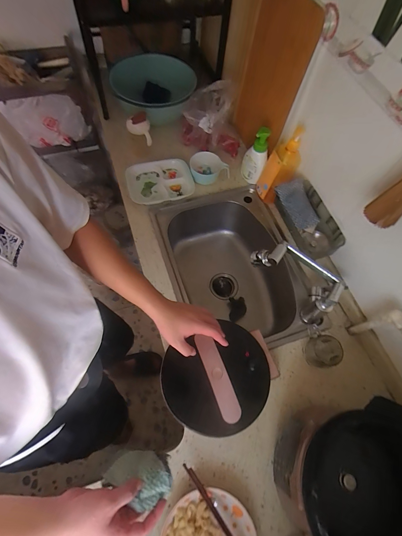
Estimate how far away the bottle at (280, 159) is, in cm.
85.4
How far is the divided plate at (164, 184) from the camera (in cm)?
95.2
